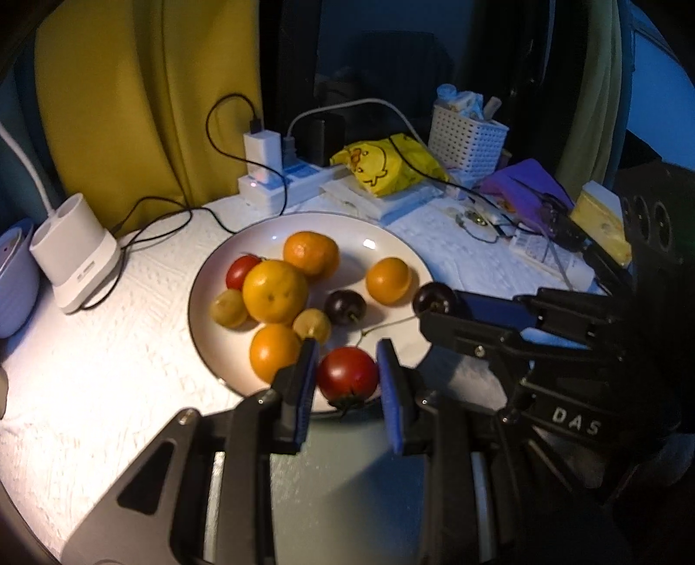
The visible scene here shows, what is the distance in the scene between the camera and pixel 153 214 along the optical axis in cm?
26.9

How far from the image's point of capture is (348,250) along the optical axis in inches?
9.34

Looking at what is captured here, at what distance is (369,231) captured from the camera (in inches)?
9.24

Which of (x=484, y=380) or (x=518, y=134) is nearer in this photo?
(x=484, y=380)

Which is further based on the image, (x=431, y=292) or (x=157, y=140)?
(x=157, y=140)

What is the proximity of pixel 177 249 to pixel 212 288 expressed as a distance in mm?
101

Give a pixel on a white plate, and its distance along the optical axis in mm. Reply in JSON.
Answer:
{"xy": [382, 243], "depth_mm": 229}

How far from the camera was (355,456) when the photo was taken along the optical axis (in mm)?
128

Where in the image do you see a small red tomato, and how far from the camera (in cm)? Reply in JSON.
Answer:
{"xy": [240, 271], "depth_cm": 18.2}

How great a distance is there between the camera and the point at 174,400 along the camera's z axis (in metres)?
0.137

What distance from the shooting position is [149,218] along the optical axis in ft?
0.876

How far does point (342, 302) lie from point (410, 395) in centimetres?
9.8

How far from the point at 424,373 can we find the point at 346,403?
8.9 cm

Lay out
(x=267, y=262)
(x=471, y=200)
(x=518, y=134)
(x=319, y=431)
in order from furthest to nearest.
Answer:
1. (x=518, y=134)
2. (x=471, y=200)
3. (x=267, y=262)
4. (x=319, y=431)

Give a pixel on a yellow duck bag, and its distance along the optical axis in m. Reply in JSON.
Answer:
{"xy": [386, 167], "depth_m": 0.273}

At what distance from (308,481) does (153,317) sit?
0.567 ft

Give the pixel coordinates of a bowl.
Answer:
(13,278)

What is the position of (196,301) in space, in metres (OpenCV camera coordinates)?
(-0.104, 0.015, 0.165)

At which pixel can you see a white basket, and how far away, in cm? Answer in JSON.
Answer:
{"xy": [467, 139], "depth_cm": 31.6}

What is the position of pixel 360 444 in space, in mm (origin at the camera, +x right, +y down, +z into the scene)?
(8, 94, 133)

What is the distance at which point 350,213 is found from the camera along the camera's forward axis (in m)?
0.291

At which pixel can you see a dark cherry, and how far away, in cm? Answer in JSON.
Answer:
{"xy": [345, 306], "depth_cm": 17.2}

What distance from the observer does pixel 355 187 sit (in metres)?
0.301
